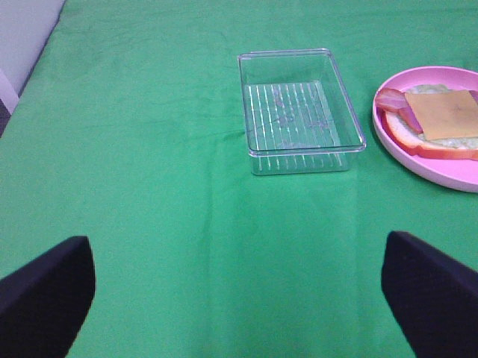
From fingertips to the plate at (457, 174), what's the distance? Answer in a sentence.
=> It's 41.0 cm.
